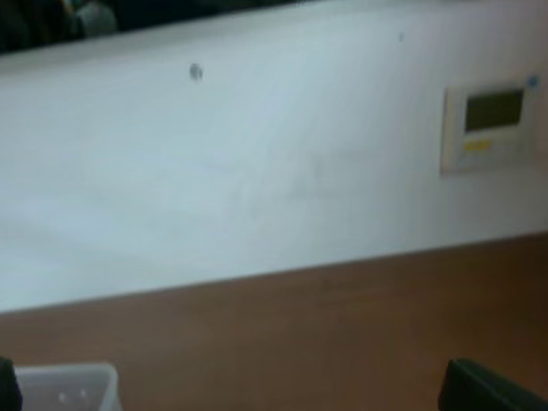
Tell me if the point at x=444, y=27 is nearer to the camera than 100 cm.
Yep
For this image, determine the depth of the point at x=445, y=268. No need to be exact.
69 cm
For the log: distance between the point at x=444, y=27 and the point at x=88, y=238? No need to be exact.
59 cm
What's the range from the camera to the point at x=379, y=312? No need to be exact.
60 cm
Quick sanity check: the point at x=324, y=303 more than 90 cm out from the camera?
Nope
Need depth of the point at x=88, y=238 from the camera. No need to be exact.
66 cm
